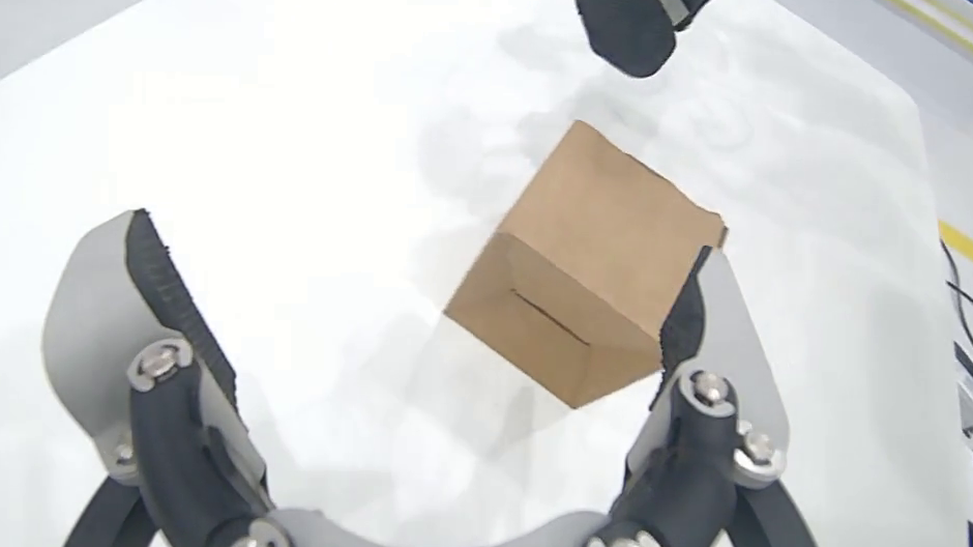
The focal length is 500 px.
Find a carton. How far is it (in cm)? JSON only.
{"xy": [587, 264], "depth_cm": 18.1}
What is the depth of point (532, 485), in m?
0.214
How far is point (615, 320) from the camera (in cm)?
18.0
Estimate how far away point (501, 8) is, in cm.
39.3
